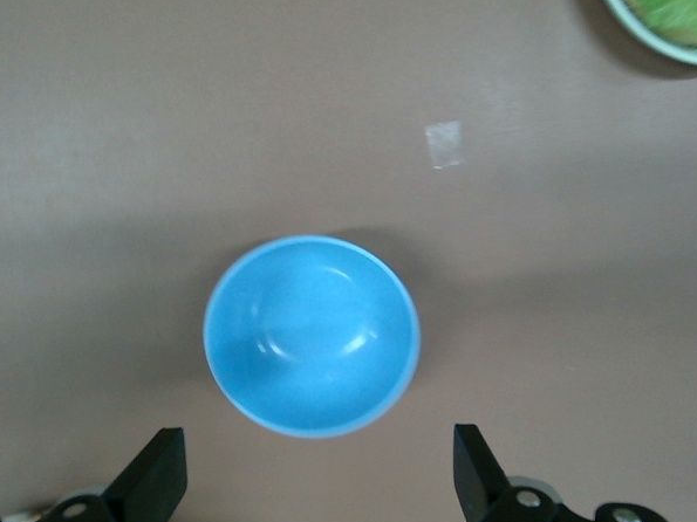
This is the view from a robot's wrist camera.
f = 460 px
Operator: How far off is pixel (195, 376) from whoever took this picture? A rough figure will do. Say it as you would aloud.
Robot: fourteen inches
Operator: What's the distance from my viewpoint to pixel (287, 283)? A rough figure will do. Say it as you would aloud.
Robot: thirteen inches
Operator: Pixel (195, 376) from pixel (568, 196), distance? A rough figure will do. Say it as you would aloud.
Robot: twelve inches
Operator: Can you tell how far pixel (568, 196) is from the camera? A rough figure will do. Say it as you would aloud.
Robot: thirteen inches
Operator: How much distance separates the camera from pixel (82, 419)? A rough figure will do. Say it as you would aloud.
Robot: fourteen inches
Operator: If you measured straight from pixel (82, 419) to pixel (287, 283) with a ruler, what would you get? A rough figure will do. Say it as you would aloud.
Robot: eight inches
